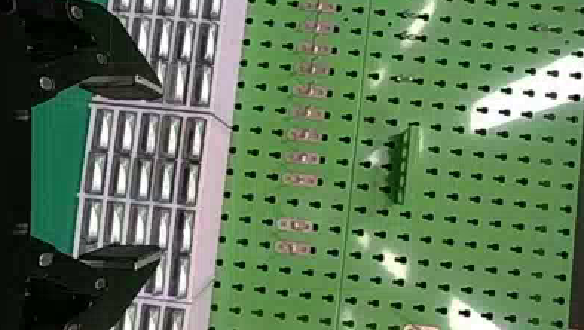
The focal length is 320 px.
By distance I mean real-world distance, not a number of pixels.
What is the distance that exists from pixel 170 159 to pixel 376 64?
48.6 centimetres

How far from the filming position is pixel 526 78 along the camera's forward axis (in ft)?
2.315

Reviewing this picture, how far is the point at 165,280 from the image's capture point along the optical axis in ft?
1.815

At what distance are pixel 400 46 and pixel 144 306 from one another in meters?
0.738

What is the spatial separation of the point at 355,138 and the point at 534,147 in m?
0.397

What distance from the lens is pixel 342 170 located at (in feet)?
2.326

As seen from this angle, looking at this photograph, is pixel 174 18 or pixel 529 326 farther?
pixel 529 326

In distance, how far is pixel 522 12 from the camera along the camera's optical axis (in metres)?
0.716

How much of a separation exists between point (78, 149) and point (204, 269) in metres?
0.313

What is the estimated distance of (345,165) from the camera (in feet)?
2.390

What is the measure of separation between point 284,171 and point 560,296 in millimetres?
660

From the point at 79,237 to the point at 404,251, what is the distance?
636 mm

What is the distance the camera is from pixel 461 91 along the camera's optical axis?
710 mm

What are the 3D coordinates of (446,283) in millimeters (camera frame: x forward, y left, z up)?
(680, -337, -258)

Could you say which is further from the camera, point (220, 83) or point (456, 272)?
point (456, 272)

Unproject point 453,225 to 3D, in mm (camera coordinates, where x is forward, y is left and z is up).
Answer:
(687, -355, -132)

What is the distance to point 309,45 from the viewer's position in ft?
2.405

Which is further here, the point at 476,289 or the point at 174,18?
the point at 476,289

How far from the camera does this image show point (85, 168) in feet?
1.879

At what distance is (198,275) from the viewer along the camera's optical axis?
0.587 m

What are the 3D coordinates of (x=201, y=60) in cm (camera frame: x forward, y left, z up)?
(57.9, 16.1, 18.7)
